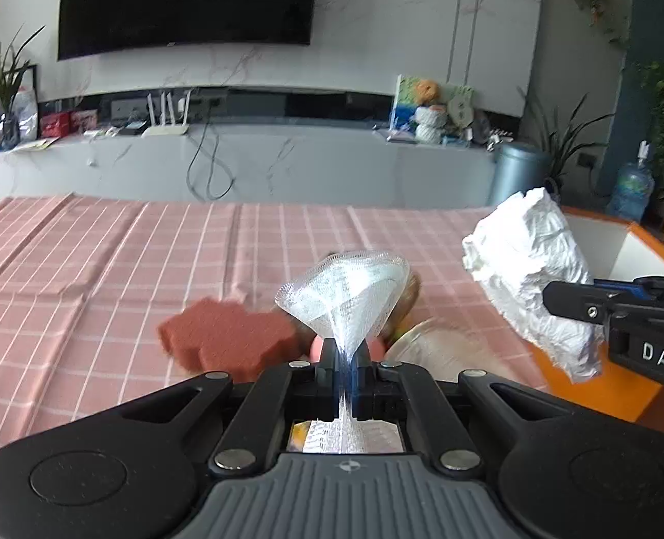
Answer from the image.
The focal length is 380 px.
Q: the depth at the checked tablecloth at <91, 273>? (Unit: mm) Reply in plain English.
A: That's 408mm.
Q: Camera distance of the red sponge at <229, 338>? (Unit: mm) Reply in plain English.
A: Close to 282mm.
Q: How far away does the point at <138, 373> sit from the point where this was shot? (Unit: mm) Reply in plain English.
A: It's 296mm away.
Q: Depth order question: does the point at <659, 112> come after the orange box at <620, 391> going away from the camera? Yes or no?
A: Yes
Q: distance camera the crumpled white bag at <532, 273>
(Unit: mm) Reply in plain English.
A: It's 173mm away.
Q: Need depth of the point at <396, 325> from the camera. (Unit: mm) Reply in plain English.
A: Depth: 322mm.
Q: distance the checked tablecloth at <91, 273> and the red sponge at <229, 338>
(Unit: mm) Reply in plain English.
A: ~258mm
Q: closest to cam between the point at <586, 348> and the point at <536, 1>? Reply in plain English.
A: The point at <586, 348>, it seems.
